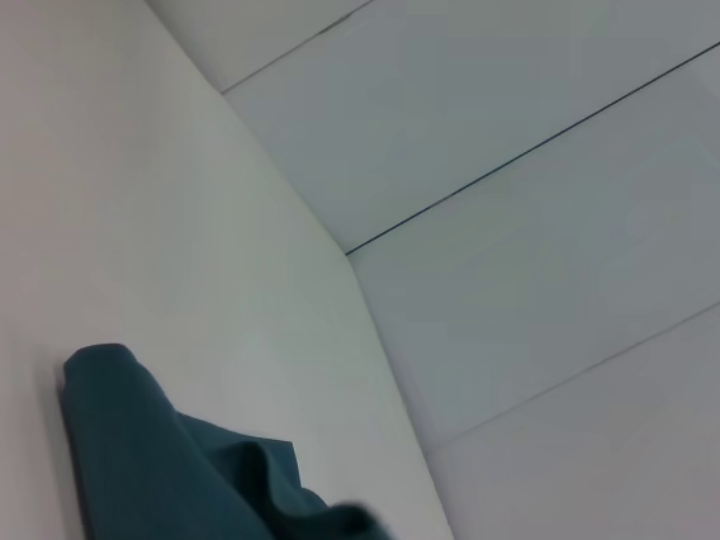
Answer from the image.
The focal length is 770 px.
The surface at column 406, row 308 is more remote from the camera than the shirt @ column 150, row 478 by 0.855 m.
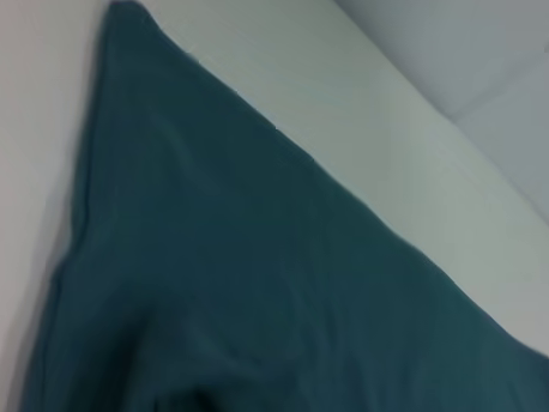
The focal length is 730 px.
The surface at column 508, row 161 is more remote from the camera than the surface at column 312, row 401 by 0.659 m.
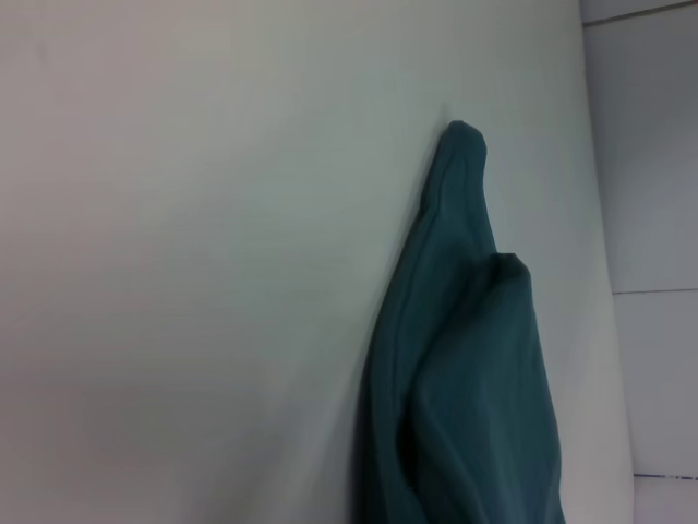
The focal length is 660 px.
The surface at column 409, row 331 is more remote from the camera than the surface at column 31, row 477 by 0.122 m.
